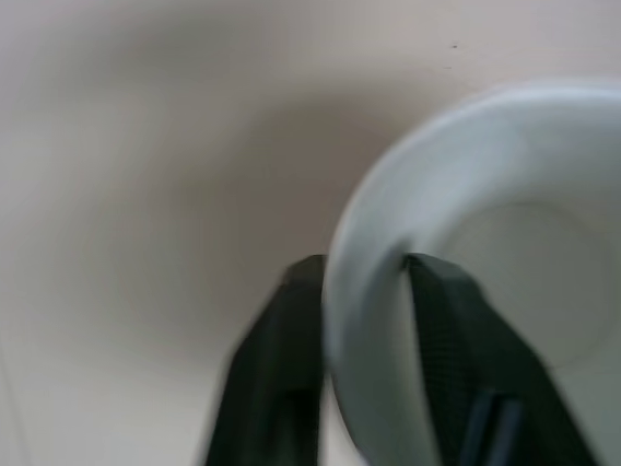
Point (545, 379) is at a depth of 6.1 cm.
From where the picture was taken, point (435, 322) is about 7.7 cm away.
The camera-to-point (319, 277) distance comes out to 7.8 cm.
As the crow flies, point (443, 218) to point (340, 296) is 4.7 cm.
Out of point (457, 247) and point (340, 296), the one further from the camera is point (457, 247).
